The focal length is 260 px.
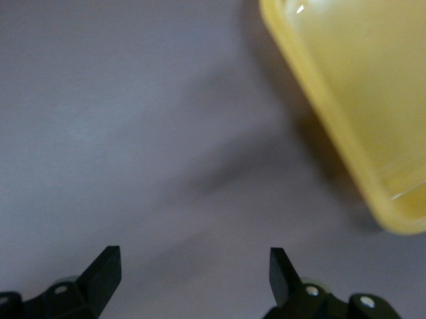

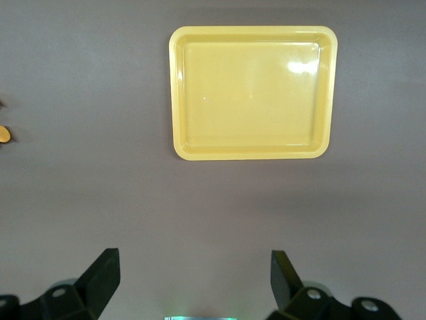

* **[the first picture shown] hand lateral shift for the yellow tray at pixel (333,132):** 4.2in to the right
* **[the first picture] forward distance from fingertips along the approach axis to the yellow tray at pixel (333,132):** 1.9in
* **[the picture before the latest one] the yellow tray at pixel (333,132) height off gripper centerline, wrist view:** 3.0in up
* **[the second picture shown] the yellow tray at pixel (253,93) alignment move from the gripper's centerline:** 3.8in to the right and 6.2in up
